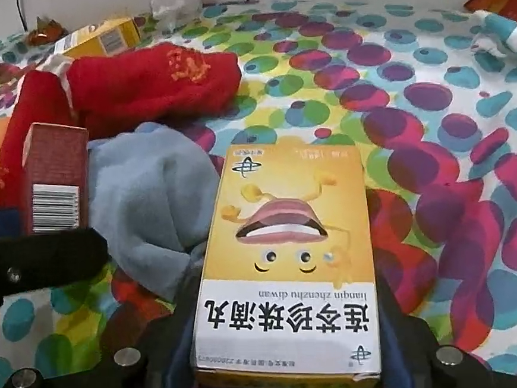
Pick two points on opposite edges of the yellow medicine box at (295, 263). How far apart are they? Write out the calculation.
Actual size ≈ 5.0 cm
Opposite edges: (205, 260), (374, 267)
Apparent size = √((374 − 205)² + (267 − 260)²) = 169 px
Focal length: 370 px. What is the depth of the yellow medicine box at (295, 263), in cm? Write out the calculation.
Depth = focal length × actual size ÷ apparent size = 370 × 5.0 ÷ 169 = 10.9 cm
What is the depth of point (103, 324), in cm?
13.3
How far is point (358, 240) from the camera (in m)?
0.11
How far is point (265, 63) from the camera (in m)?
0.24
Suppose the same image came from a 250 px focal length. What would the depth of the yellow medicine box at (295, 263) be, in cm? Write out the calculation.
Depth = focal length × actual size ÷ apparent size = 250 × 5.0 ÷ 169 = 7.4 cm
